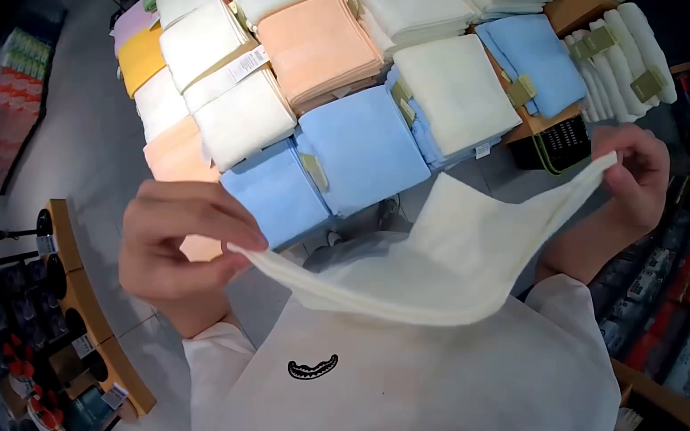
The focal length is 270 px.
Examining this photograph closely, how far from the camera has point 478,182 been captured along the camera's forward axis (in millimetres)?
1729

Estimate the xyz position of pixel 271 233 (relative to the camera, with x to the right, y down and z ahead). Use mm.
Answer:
(-142, 34, 518)

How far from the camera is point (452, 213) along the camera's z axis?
389 mm

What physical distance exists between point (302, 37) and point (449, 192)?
356 mm

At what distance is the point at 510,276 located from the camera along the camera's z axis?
134 millimetres

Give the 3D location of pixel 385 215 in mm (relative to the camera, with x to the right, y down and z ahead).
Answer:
(211, -3, 1411)

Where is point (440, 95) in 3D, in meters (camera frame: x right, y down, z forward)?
(0.139, -0.185, 0.368)

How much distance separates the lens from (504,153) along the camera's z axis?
1.661 m

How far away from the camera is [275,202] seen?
518 millimetres

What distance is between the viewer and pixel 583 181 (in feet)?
0.419

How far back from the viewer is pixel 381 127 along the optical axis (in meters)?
0.432

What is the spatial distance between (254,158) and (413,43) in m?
0.355

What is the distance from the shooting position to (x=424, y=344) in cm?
25.6

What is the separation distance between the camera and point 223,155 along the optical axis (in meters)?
0.452

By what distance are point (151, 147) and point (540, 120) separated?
0.795 metres
